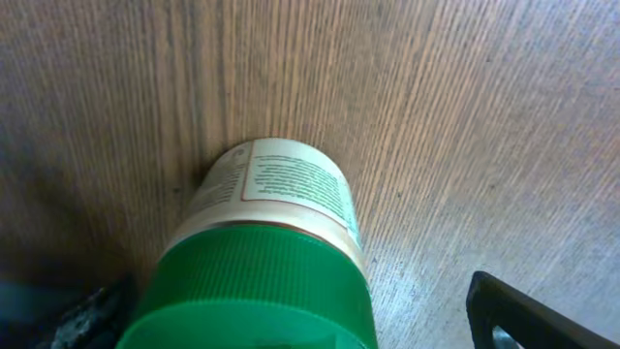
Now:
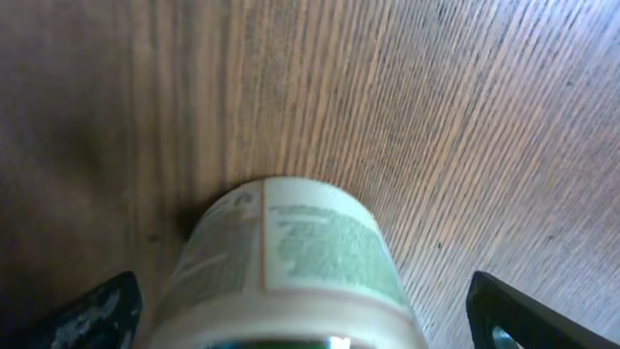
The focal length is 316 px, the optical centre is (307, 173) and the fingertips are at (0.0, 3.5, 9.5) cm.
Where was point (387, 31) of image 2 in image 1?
[339, 24]
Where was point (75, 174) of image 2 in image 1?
[117, 141]
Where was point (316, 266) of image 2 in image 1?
[278, 188]
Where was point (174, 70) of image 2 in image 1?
[186, 61]
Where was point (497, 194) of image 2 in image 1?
[442, 150]
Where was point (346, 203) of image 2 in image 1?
[314, 156]
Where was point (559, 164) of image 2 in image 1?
[490, 125]
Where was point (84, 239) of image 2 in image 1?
[126, 191]
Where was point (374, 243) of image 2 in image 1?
[329, 182]
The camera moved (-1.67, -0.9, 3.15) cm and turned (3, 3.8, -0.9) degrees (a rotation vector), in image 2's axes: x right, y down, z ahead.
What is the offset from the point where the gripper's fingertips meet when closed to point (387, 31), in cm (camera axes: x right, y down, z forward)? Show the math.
Match in image 1: (339, 24)
Lens distortion: small
Corrected for the turn = (339, 24) rotated by (-3, -3.8, 0.9) degrees = (320, 45)
Shift in x = 320 - 387 = -67 px
Pixels from centre = 320 - 307 = 13 px
Depth = (focal length * move right - pixels from centre * move ahead) / shift = (316 * (-1.67) - 13 * 3.15) / (-67) = (-527.72 - 40.95) / (-67) = -568.67 / (-67) = 8.5 cm
Right of the camera = (x - centre x) * depth / focal length = (387 - 307) * 8.5 / 316 = 2.2 cm
Down from the camera = (y - centre y) * depth / focal length = (31 - 173) * 8.5 / 316 = -3.8 cm
Offset = (right, down, depth) - fingertips = (2.2, -3.8, 8.5) - (0.0, 3.5, 9.5) = (2.2, -7.3, -1.0) cm
Would the fingertips close on that exact spot? no
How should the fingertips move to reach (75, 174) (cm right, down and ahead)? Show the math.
Match in image 1: (117, 141)
Lens distortion: small
Corrected for the turn = (117, 141) rotated by (-3, -3.8, 0.9) degrees = (89, 153)
Shift in y = 153 - 174 = -21 px
Pixels from centre = 153 - 173 = -20 px
Depth = (focal length * move down - pixels from centre * move ahead) / shift = (316 * (-0.9) - (-20) * 3.15) / (-21) = (-284.4 - (-63)) / (-21) = -221.4 / (-21) = 10.5 cm
Right of the camera = (x - centre x) * depth / focal length = (75 - 307) * 10.5 / 316 = -7.7 cm
Down from the camera = (y - centre y) * depth / focal length = (174 - 173) * 10.5 / 316 = 0.0 cm
Offset = (right, down, depth) - fingertips = (-7.7, 0.0, 10.5) - (0.0, 3.5, 9.5) = (-7.7, -3.5, 1.0) cm
Would the fingertips close on that exact spot? no
